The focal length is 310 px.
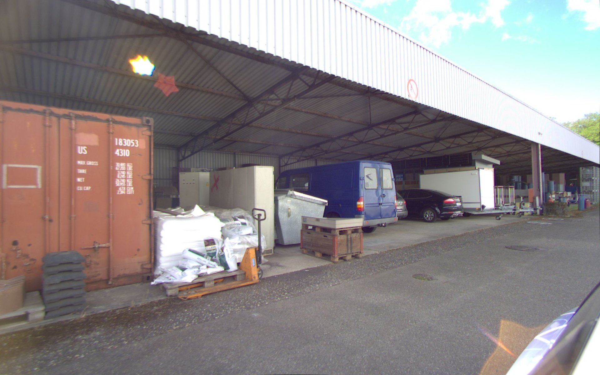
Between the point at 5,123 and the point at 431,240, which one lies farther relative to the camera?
the point at 431,240

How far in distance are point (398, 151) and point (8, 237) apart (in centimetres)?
2589

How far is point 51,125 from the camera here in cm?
428

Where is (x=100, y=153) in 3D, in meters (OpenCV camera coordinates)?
(-2.94, -0.44, 4.67)

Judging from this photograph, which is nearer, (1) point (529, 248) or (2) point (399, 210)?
(1) point (529, 248)

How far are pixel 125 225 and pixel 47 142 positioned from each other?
1.52m

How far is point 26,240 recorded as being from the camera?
413 cm

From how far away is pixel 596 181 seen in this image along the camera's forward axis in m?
29.7

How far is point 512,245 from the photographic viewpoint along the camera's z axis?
26.1ft

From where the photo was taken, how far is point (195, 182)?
31.3 ft

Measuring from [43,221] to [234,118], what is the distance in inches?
430

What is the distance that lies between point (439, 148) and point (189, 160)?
66.8 feet

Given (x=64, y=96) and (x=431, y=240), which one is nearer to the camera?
(x=431, y=240)

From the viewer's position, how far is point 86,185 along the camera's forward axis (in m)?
4.57

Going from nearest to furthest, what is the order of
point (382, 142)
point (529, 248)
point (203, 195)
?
point (529, 248), point (203, 195), point (382, 142)

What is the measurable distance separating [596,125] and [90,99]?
277ft

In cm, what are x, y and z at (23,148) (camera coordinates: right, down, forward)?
(-362, -45, 412)

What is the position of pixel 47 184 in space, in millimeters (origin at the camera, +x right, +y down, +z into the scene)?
(-3409, 8, 4259)

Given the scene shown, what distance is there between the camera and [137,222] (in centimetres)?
498

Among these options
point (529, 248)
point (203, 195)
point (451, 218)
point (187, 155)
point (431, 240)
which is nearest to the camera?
point (529, 248)

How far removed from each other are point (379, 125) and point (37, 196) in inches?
623

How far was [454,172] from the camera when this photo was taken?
1556cm

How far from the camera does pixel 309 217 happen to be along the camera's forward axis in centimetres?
691
